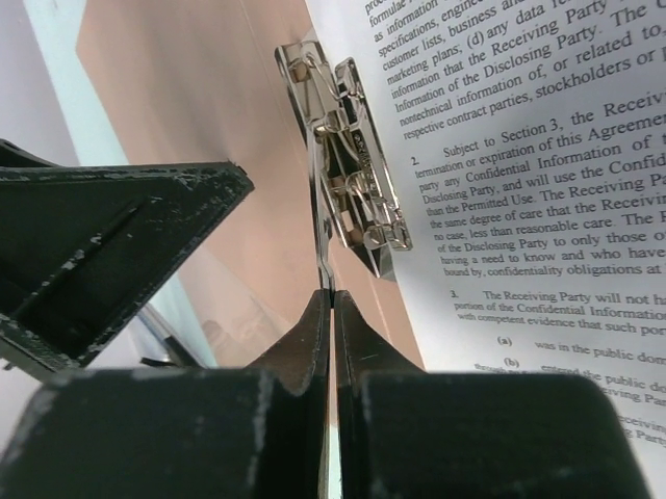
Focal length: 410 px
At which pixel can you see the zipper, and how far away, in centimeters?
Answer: can't see any zipper
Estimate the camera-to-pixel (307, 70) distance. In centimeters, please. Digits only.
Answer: 14.8
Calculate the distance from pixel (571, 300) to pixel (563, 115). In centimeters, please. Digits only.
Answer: 5.2
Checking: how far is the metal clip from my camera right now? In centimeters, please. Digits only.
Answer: 15.6
